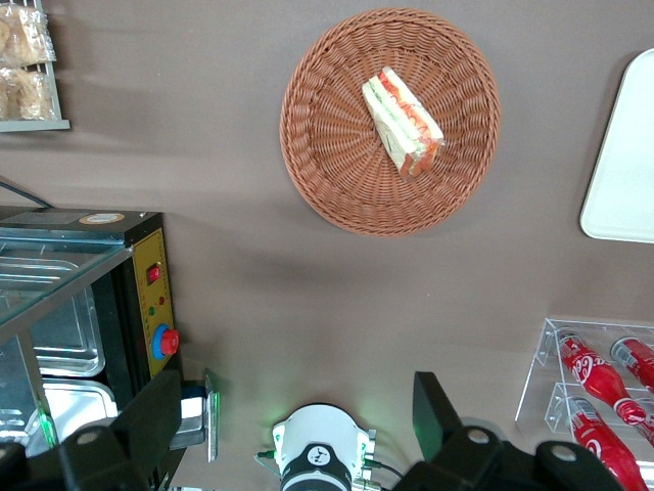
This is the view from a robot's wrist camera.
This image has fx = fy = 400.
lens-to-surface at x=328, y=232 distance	0.639 meters
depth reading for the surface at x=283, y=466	0.674 meters
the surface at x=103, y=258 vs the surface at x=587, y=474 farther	the surface at x=103, y=258
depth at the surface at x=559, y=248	0.627 meters
